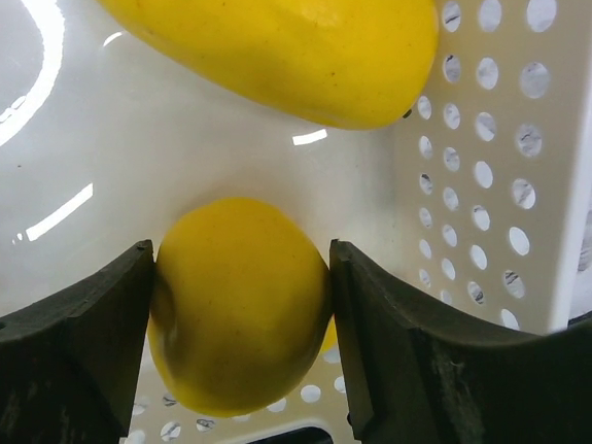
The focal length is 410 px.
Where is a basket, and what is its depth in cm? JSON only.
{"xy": [464, 197], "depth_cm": 13.5}
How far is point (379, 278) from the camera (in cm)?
10.3
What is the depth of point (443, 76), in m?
0.129
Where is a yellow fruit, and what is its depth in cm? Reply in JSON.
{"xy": [320, 34], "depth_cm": 9.8}
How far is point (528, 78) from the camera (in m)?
0.097
